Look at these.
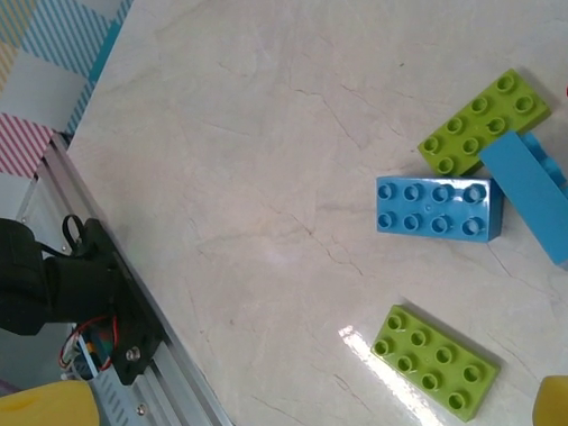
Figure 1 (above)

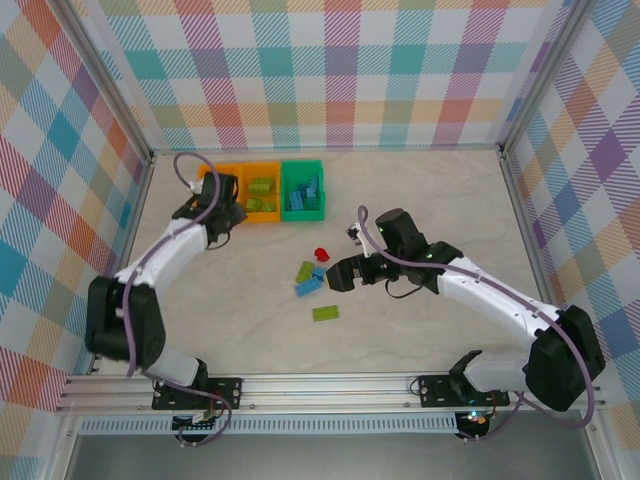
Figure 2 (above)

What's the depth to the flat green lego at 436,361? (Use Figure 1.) 22.3cm
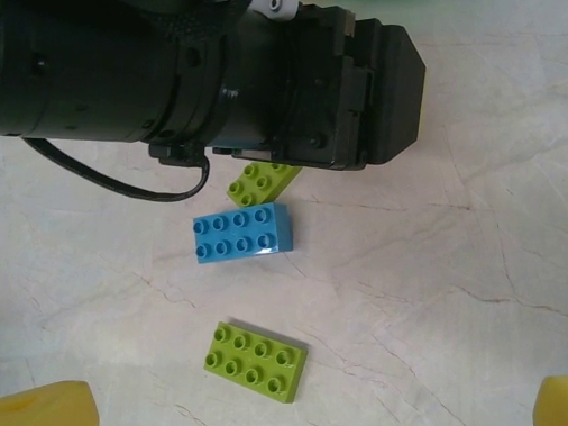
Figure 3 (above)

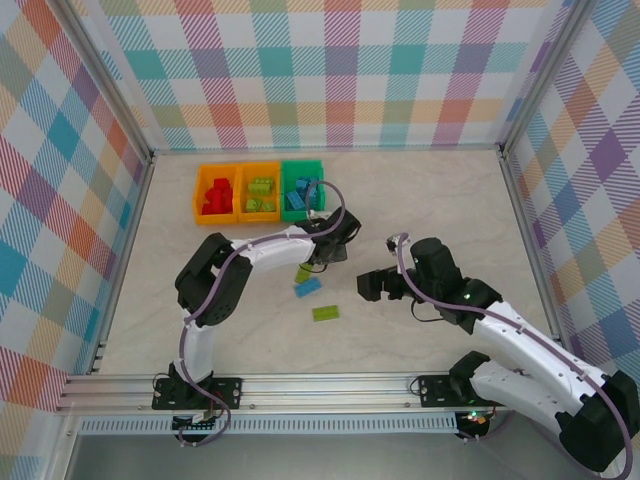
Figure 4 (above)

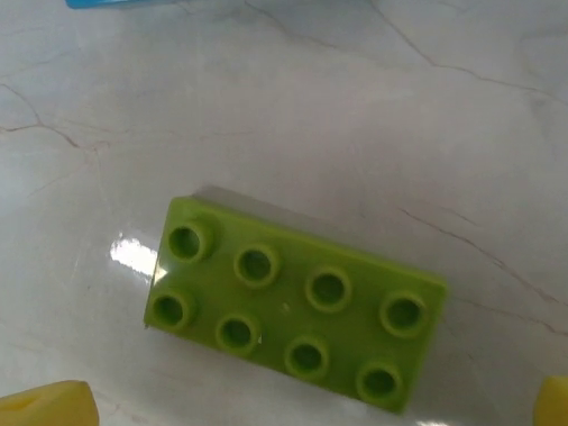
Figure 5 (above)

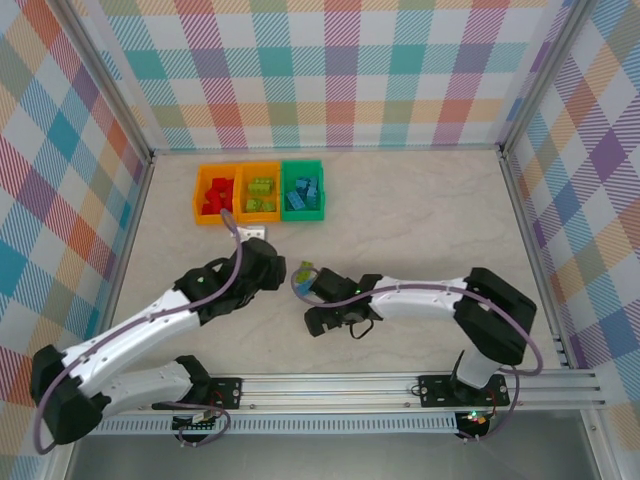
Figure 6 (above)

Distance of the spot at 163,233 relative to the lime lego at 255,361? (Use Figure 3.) 14.0cm
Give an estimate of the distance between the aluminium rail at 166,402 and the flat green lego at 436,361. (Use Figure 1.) 25.3cm
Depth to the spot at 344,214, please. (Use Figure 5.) 10.1cm
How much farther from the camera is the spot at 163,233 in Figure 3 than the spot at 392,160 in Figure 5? 25.6cm
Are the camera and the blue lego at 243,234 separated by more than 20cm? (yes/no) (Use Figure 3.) yes
